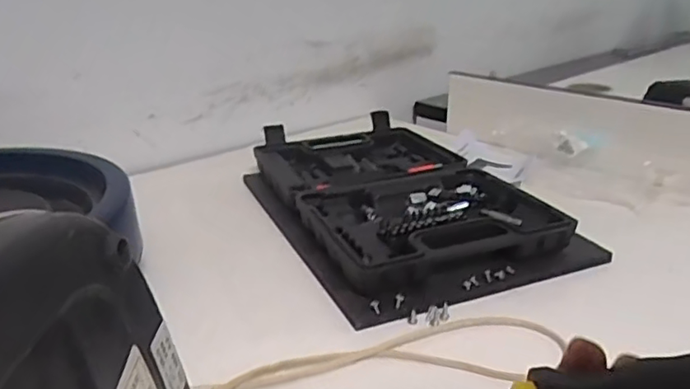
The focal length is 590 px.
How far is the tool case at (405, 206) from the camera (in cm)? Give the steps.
Edges: (264, 127), (535, 283)
True size ~ 32.8 cm
Size in pixels = sqrt((535 - 264)**2 + (283 - 127)**2) = 313 px
Distance = focal length * true size / size in pixels = 590 * 32.8 / 313 = 61.8 cm
